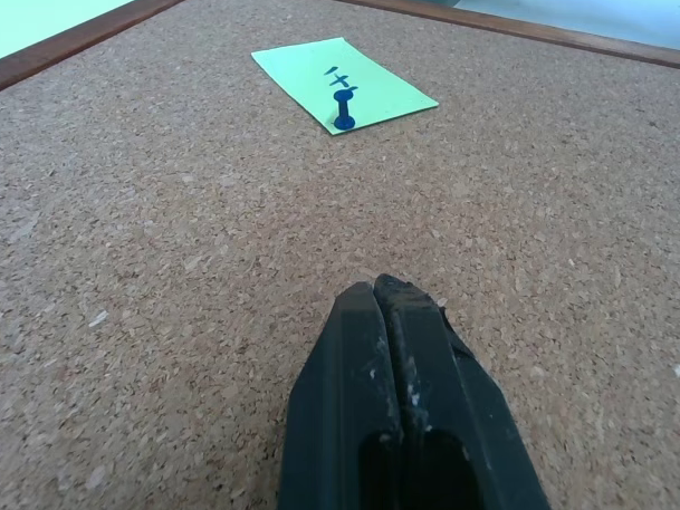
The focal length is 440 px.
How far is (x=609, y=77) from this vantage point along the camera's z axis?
0.199 m

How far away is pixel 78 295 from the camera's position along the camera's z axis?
10.5 centimetres

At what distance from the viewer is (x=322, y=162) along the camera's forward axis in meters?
0.146

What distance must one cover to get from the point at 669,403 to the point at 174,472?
10.3cm

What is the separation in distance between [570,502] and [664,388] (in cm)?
3.7

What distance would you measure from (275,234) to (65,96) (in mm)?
113

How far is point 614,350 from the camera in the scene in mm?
102

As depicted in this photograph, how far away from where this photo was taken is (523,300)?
0.111 m

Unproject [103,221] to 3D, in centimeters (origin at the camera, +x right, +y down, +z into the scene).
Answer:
(-6.6, -0.9, 12.3)

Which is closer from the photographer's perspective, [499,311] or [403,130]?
[499,311]

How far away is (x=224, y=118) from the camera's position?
0.529 feet

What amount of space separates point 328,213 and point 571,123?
0.110 m

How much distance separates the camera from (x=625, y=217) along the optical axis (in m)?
0.135

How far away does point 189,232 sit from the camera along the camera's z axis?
12.1cm

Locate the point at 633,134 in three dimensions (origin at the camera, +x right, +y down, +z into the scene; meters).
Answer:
(0.113, -0.046, 0.167)

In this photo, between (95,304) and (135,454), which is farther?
(95,304)

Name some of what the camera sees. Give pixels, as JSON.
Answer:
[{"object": "green note", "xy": [344, 83]}]
